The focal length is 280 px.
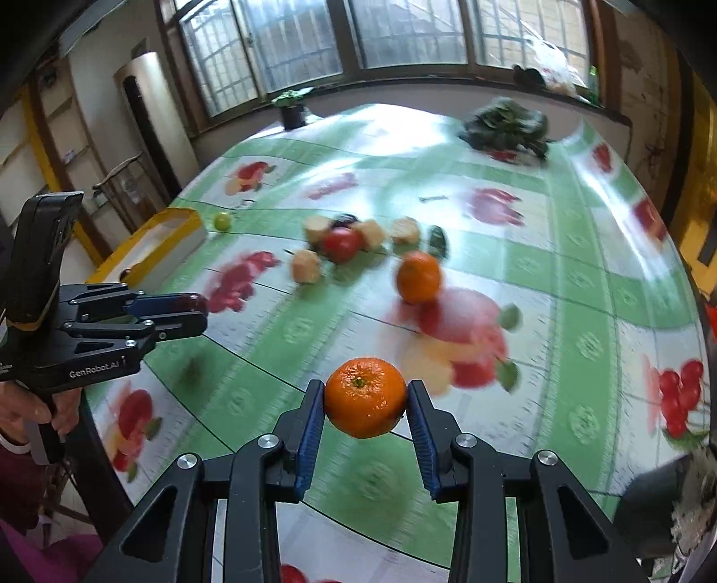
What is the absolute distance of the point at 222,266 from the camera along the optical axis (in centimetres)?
28.1

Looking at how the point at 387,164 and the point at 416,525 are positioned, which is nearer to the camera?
the point at 416,525

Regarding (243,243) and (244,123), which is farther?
(244,123)

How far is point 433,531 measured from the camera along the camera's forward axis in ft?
0.34

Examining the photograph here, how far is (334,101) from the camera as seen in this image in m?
1.11

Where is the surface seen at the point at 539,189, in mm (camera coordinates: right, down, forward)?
(239, -172, 282)

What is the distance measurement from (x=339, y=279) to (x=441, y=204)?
152mm

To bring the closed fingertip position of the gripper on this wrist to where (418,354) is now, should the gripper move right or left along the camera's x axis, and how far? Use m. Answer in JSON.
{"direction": "right", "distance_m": 0.036}

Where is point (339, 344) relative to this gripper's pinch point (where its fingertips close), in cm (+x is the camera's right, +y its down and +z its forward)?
(-1.5, -1.9, 5.7)

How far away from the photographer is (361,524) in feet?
0.37

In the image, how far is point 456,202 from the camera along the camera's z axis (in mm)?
277

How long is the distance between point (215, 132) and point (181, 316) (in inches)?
81.53

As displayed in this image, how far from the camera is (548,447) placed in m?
0.12

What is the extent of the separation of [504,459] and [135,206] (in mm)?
2111

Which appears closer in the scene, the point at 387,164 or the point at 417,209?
the point at 417,209

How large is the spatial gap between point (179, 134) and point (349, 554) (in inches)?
90.29

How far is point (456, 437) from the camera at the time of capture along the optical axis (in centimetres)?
7.7

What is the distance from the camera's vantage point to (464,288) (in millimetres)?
198

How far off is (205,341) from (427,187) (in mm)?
302

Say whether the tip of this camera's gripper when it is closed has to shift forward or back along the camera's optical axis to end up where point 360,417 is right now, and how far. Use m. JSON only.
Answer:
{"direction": "back", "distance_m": 0.027}

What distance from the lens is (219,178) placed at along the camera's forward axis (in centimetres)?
43.7

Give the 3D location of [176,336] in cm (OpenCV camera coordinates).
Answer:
(-12.7, 1.2, 16.0)

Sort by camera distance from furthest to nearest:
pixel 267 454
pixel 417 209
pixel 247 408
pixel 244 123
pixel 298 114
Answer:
pixel 244 123 > pixel 298 114 > pixel 417 209 > pixel 247 408 > pixel 267 454

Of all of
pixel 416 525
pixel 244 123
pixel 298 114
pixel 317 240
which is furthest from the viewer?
pixel 244 123

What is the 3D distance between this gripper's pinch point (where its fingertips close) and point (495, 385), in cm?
8.1

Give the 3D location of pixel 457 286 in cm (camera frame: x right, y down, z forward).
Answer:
(7.4, -2.5, 20.0)

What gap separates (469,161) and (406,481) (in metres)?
0.43
